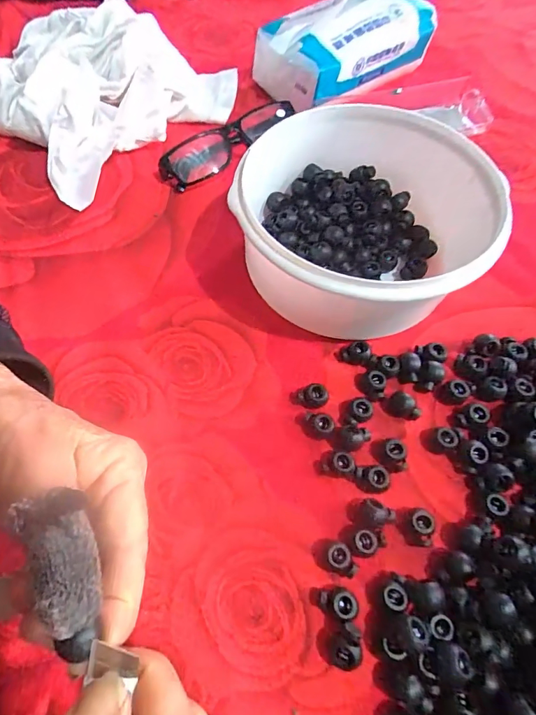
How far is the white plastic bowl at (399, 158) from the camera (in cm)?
29.5
